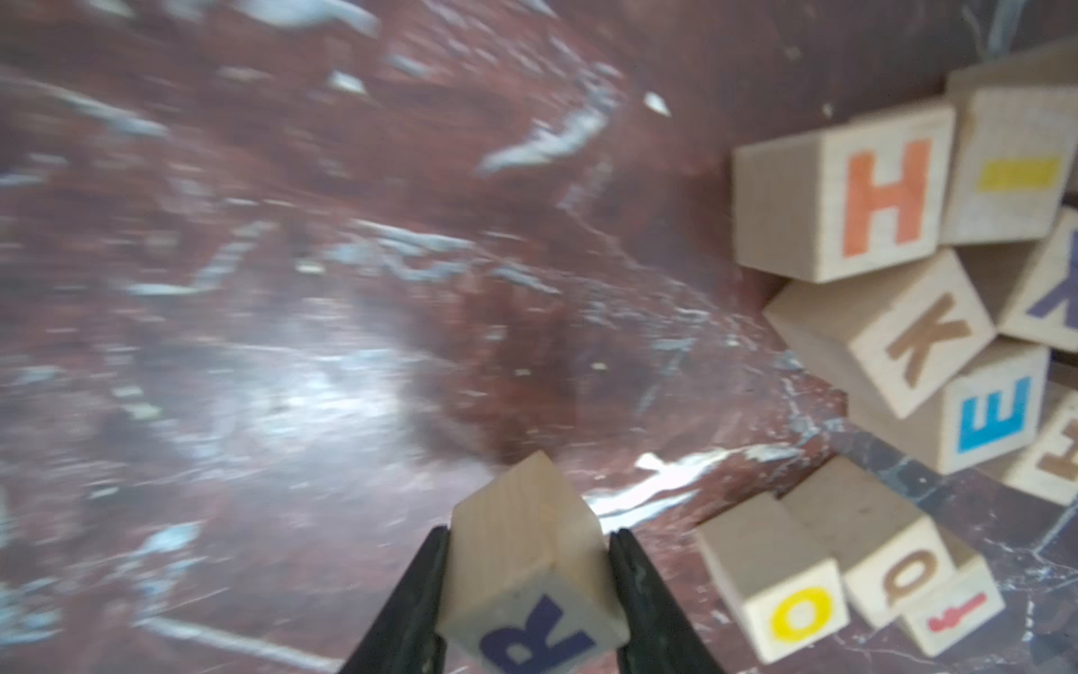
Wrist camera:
how wide the plain block at (881,539) is? (in inches) Return JSON.
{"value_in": 1.1}
